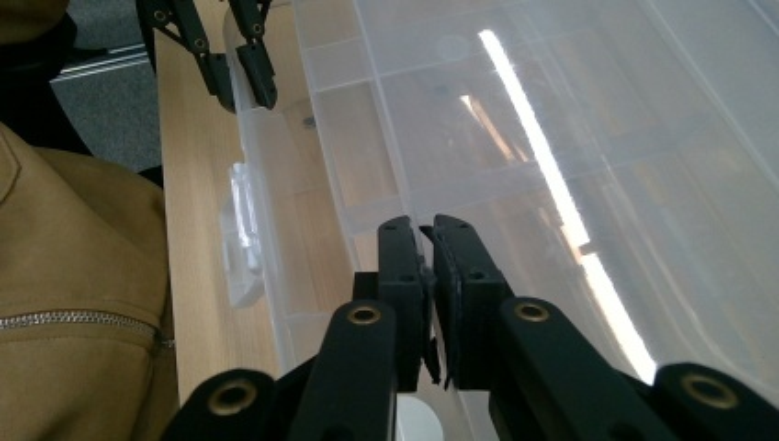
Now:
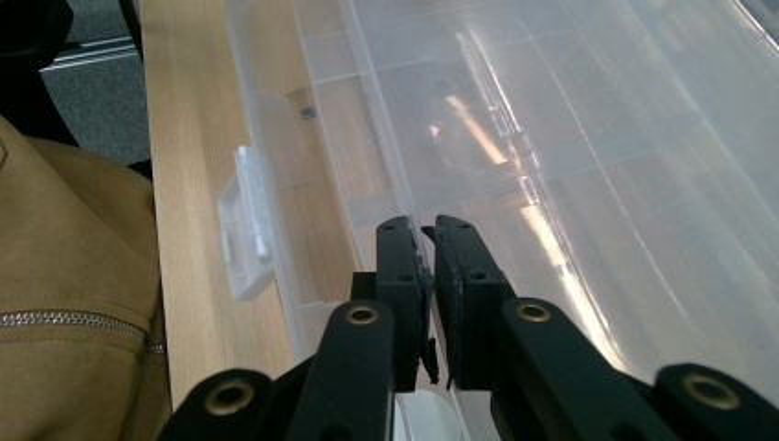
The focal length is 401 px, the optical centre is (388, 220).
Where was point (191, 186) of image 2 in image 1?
[199, 194]
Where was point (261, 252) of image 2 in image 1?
[252, 265]
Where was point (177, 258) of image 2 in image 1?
[184, 262]
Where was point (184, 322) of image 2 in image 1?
[189, 323]
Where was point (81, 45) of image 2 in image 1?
[110, 51]
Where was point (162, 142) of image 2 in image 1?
[173, 152]
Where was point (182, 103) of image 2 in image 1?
[192, 115]
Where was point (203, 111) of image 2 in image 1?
[211, 122]
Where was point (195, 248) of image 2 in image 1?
[201, 254]
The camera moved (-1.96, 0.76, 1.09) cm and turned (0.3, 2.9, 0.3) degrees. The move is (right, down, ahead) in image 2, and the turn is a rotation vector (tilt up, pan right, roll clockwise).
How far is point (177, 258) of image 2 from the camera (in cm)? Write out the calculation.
In image 1: (184, 262)
Lens distortion: small
With the camera's turn undone = (184, 262) rotated by (-0.3, -2.9, -0.3) degrees = (158, 266)
Disparity in x = 158 - 177 = -19 px
Pixels from centre = 158 - 388 = -230 px
Depth = (focal length * move right - pixels from centre * move ahead) / disparity = (401 * (-1.96) - (-230) * 1.09) / (-19) = (-785.96 - (-250.7)) / (-19) = -535.26 / (-19) = 28.2 cm
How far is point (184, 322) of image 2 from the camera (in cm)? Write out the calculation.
In image 1: (189, 323)
Lens distortion: small
With the camera's turn undone = (189, 323) rotated by (-0.3, -2.9, -0.3) degrees = (163, 329)
Disparity in x = 163 - 184 = -21 px
Pixels from centre = 163 - 388 = -225 px
Depth = (focal length * move right - pixels from centre * move ahead) / disparity = (401 * (-1.96) - (-225) * 1.09) / (-21) = (-785.96 - (-245.25)) / (-21) = -540.71 / (-21) = 25.7 cm
